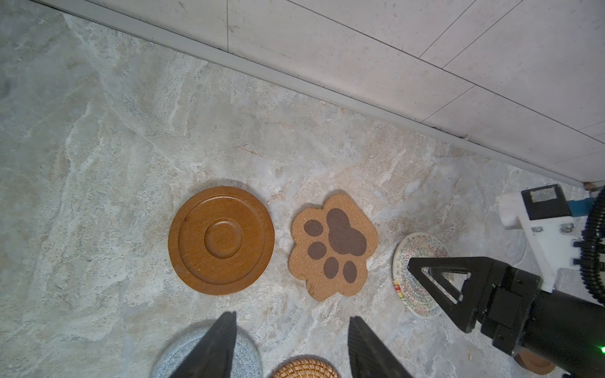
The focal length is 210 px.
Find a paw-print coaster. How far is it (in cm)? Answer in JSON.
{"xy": [335, 234], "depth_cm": 27.1}
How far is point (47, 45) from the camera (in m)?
0.224
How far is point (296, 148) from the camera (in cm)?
28.1
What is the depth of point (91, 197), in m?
0.214
